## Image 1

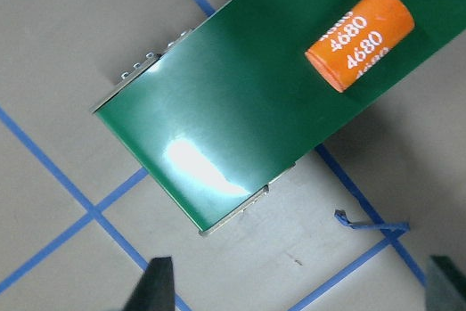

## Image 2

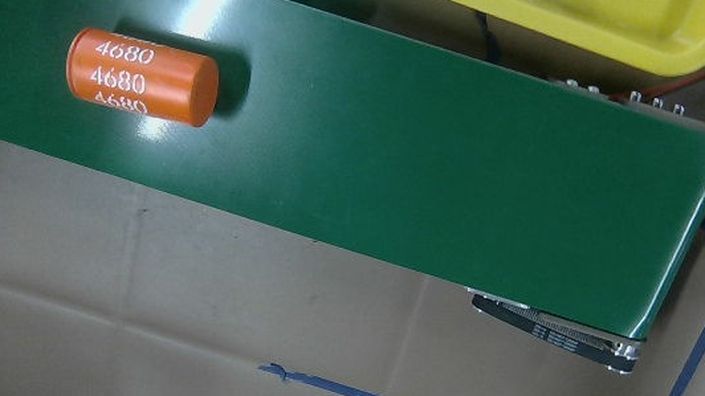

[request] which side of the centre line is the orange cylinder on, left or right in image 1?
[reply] right
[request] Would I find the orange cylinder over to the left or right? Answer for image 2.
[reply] left
